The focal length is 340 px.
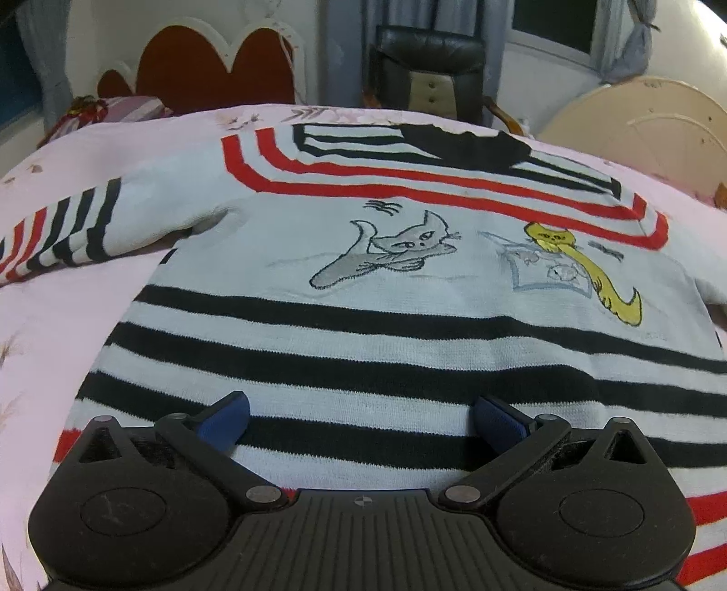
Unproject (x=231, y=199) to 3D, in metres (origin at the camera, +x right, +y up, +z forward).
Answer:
(-0.107, 0.092, 0.247)

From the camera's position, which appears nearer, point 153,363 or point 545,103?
point 153,363

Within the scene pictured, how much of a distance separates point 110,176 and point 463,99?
1.264 m

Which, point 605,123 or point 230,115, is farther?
point 605,123

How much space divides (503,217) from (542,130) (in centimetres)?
155.8

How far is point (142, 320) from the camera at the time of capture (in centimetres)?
17.0

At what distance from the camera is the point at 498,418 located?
0.111m

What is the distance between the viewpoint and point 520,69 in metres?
1.147

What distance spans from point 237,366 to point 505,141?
376 mm

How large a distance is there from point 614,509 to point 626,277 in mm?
228

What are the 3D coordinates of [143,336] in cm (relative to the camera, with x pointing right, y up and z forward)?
(-12.4, -1.2, 16.2)

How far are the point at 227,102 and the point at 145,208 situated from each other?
1555 mm

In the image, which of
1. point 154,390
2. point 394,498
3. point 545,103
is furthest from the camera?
point 545,103

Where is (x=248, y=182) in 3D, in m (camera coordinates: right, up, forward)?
(-0.100, 0.113, 0.266)

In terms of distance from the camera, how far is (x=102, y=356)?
15.2cm

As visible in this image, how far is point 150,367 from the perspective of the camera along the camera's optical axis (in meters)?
0.150

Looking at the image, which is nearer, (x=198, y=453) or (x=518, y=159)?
(x=198, y=453)

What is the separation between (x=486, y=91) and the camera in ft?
3.695

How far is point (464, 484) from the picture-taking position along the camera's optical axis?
2.58 inches

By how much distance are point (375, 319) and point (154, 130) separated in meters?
0.504

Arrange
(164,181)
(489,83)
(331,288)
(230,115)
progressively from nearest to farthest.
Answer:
(331,288), (164,181), (230,115), (489,83)

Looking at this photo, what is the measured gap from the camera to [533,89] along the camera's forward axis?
47.18 inches

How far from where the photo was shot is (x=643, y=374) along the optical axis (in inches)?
5.85
